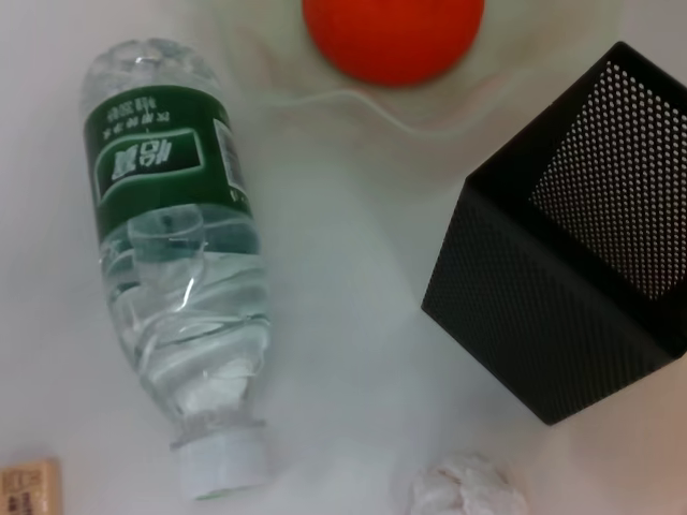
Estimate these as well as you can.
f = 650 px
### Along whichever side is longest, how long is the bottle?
around 7.0 inches

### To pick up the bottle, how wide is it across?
around 2.2 inches

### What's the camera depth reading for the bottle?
around 9.0 inches

